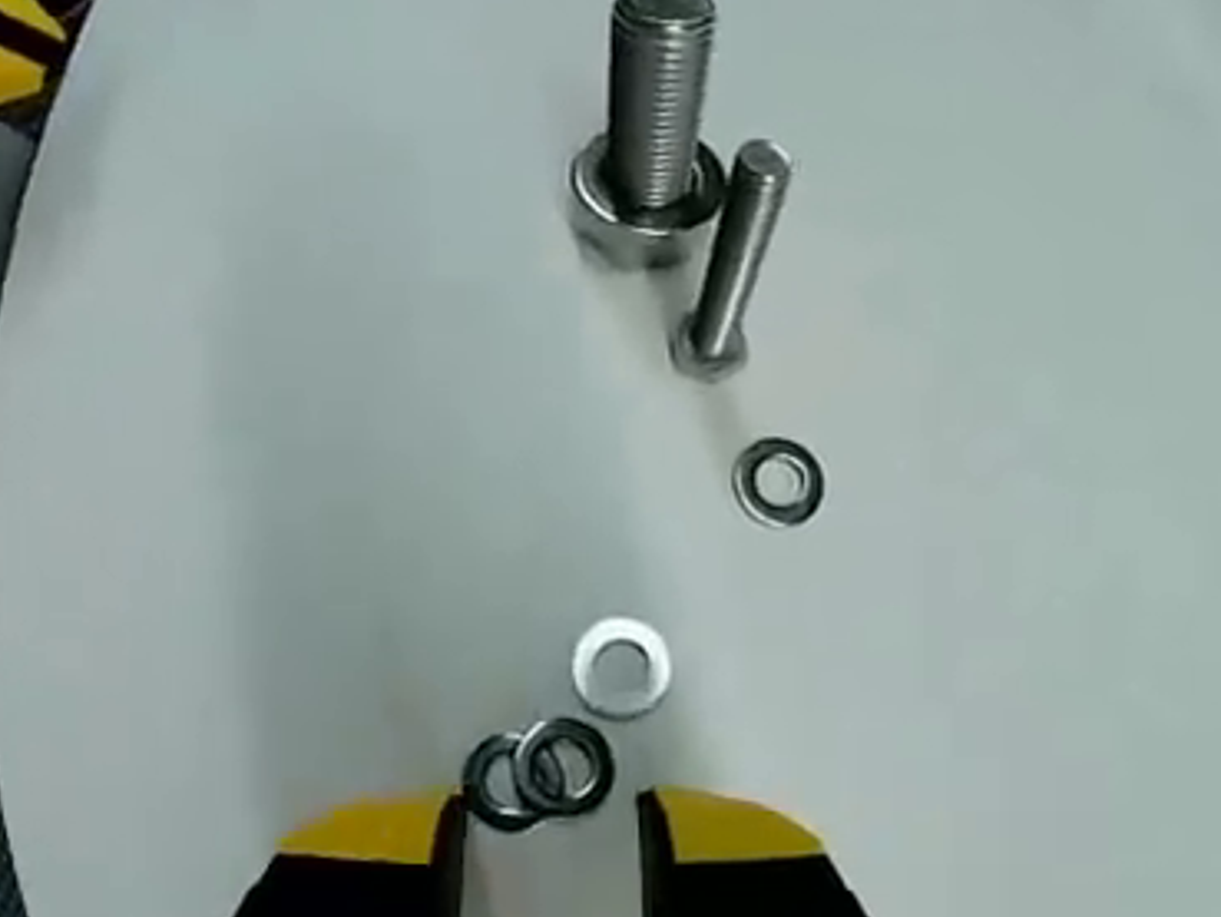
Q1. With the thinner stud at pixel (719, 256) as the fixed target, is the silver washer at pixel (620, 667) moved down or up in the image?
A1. Up.

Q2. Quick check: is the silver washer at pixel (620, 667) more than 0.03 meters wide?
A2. No.

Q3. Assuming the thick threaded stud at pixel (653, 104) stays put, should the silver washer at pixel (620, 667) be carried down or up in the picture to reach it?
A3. Up.

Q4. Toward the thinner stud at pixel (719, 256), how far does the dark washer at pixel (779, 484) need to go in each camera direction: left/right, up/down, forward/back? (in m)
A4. Left by 0.019 meters; up by 0.041 meters; back by 0.024 meters.

